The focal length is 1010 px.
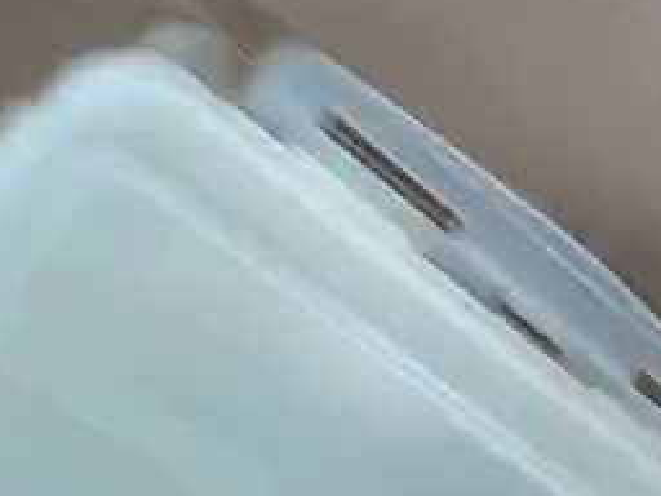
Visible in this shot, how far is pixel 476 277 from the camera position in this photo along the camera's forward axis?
225 millimetres

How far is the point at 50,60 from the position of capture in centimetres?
32.0

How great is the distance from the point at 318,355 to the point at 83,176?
81 mm

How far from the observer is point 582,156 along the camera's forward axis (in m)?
0.333

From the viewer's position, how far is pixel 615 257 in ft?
1.135

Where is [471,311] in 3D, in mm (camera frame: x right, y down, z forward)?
(32, 14, 225)

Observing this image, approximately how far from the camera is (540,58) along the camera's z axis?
1.055 feet

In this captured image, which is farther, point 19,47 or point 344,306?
point 19,47

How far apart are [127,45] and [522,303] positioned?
154 mm

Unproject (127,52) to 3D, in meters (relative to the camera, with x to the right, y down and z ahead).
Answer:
(-0.058, -0.057, 0.319)

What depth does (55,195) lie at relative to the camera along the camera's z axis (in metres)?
0.195

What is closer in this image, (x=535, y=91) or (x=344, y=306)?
(x=344, y=306)

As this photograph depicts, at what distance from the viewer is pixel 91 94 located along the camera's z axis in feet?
0.673

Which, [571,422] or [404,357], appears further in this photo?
[571,422]

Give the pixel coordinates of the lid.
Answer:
[218, 445]

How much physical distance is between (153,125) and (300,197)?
1.22 inches

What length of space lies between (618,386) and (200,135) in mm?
113

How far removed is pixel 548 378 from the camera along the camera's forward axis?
229mm
